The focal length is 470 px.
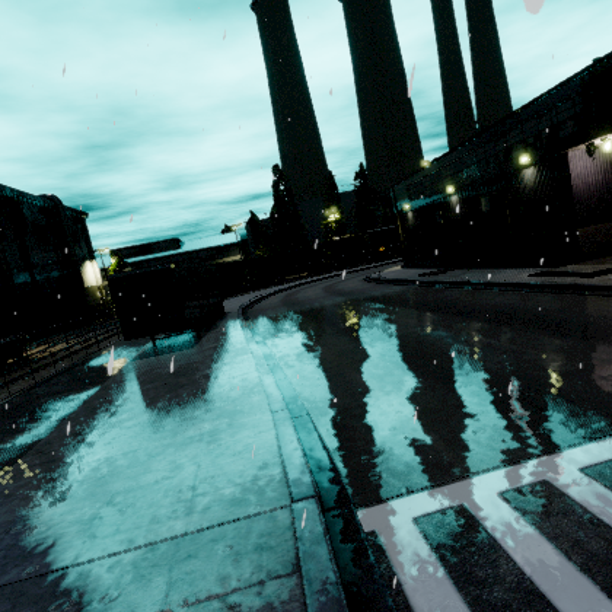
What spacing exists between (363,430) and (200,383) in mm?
6504

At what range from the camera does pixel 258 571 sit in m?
4.45

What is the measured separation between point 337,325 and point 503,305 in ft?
22.5

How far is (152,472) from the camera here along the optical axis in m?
7.50

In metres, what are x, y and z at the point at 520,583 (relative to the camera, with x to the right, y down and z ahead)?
(1.86, 2.41, 3.85)

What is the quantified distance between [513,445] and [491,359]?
4.46 meters

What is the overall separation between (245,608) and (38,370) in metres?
22.8

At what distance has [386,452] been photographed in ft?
22.7

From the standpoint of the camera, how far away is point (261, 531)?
16.8ft

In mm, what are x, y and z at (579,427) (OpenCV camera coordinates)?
(3882, 1737, 6296)

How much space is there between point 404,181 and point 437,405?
116ft

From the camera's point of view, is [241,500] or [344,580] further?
[241,500]

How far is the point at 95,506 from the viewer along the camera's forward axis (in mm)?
6744

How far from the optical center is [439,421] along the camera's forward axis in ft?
24.9

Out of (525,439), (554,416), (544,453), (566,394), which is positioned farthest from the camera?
(566,394)

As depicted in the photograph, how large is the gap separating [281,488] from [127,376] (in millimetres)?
12367

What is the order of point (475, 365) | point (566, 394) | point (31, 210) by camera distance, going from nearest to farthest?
point (566, 394) → point (475, 365) → point (31, 210)

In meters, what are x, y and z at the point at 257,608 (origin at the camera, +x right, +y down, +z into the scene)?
(-0.40, 2.59, 3.97)

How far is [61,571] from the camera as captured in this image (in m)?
5.27

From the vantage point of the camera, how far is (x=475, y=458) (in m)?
6.12

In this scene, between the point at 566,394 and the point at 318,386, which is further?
the point at 318,386

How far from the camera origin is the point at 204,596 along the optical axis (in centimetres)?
429

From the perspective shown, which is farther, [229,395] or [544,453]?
[229,395]
